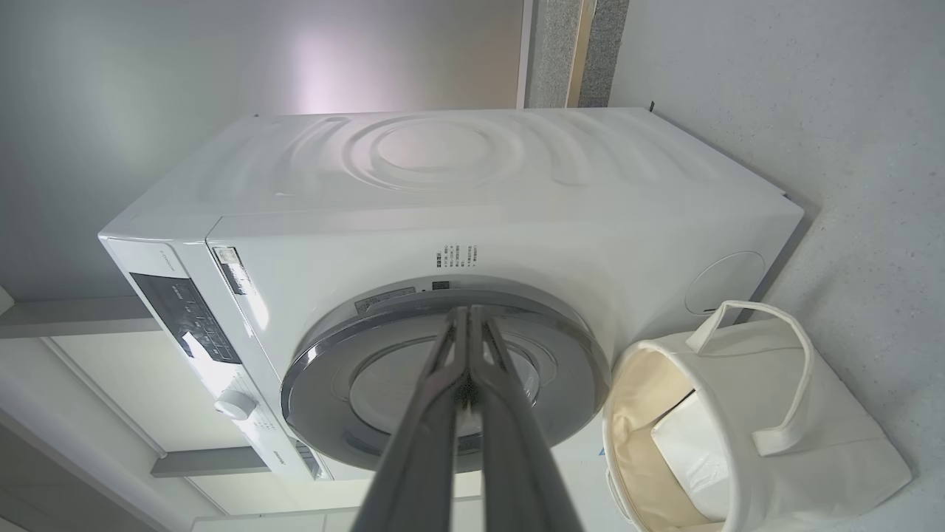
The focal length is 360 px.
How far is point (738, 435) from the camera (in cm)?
35.1
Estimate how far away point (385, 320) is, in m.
0.42
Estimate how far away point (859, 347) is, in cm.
40.2
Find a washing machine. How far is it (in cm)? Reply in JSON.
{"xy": [339, 224], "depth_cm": 40.6}
